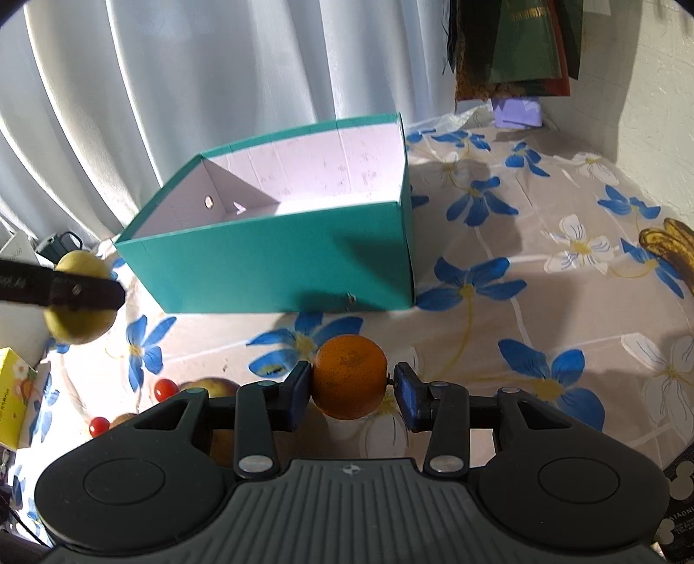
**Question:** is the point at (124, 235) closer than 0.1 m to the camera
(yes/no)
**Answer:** no

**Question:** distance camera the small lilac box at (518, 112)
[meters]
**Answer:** 0.356 m

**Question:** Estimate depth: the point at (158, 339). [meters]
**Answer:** 0.317 m

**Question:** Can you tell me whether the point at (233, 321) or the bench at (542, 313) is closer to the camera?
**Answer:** the bench at (542, 313)

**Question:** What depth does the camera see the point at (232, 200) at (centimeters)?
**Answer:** 45.9 cm

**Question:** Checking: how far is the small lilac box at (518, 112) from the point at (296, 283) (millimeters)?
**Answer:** 381 mm

